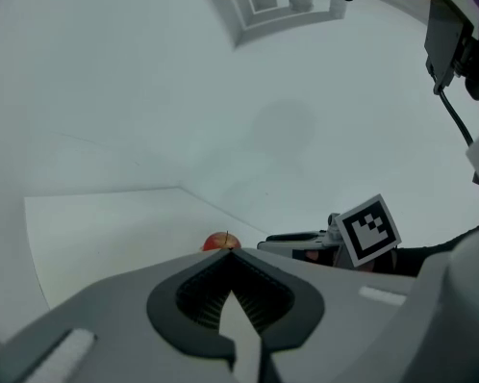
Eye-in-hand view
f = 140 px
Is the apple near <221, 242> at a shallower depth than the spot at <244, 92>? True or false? True.
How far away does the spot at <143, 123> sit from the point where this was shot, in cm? 38 cm.
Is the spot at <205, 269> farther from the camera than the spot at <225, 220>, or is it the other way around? The spot at <225, 220>.
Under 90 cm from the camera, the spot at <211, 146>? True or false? True.
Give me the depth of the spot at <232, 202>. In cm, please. 65 cm.
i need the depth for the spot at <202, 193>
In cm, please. 69 cm.
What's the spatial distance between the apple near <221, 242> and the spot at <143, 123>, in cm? 43 cm.
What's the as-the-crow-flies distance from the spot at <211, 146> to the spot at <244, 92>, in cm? 31 cm.
